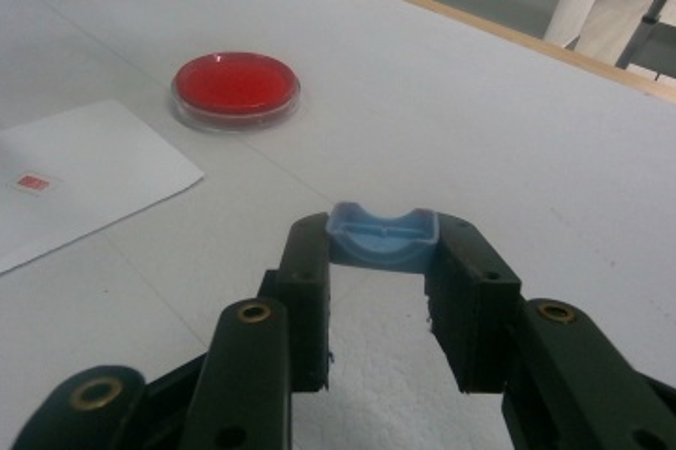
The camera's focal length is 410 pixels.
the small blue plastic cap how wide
1.0 cm
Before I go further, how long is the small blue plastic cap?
2.3 cm
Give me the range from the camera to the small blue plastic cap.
8.3 cm
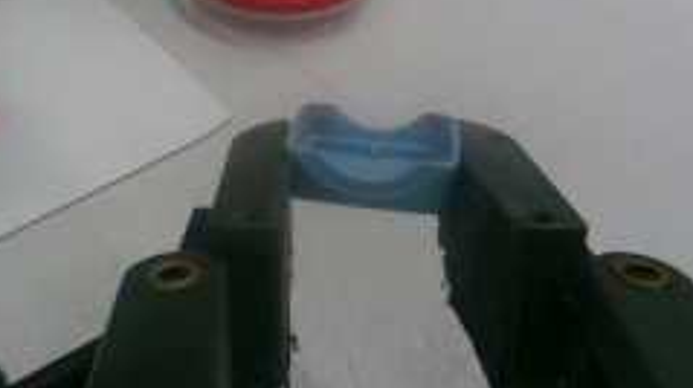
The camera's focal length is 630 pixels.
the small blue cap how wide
1.1 cm
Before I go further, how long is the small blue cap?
2.3 cm
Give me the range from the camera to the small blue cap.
8.5 cm
